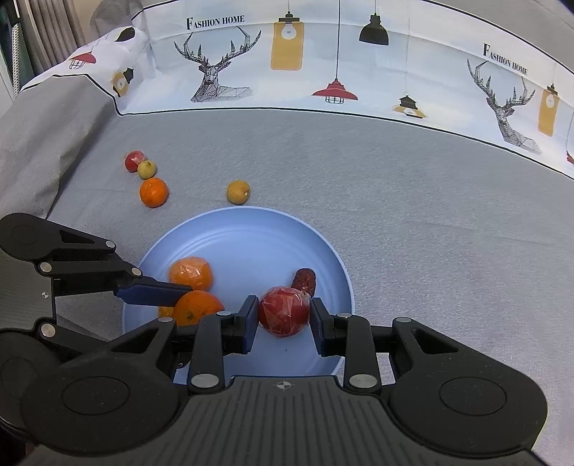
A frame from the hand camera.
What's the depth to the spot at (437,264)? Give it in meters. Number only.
0.241
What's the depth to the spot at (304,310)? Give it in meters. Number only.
0.142
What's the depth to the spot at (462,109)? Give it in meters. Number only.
0.396
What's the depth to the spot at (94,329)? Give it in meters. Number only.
0.217
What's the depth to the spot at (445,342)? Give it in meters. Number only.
0.073
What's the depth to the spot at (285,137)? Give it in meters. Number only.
0.362
